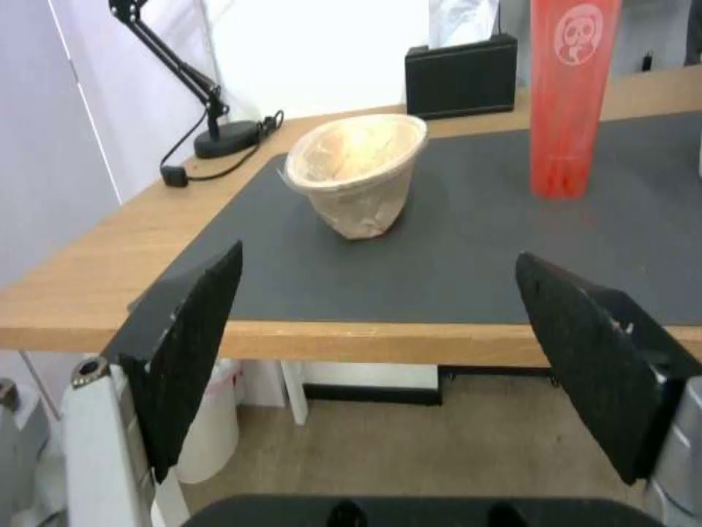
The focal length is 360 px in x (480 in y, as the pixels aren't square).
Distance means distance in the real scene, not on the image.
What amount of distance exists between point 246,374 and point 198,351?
1227 millimetres

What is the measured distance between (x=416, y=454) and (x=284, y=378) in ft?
1.471

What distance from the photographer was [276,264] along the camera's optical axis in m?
0.369

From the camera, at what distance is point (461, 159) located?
497mm

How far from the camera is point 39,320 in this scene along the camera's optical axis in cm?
37.2

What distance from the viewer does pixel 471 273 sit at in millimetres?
306

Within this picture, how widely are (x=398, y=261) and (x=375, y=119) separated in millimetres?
185

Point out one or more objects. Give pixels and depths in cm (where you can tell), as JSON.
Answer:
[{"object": "dark grey mat", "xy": [474, 249], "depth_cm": 33.1}, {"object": "crinkly beige bowl", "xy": [358, 170]}]

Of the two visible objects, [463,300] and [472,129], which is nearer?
[463,300]

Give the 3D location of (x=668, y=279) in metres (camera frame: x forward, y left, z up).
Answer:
(0.259, -0.236, -0.007)

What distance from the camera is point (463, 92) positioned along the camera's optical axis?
2.119 feet

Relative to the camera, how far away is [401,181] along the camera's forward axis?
34.2 cm

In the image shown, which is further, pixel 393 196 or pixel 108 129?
pixel 108 129

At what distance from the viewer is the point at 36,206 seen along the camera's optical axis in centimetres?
83.2

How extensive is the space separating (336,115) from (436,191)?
46.3 cm

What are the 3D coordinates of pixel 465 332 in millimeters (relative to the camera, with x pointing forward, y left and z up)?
(258, -84, -36)

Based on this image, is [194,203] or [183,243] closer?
[183,243]

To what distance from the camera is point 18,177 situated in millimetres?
795
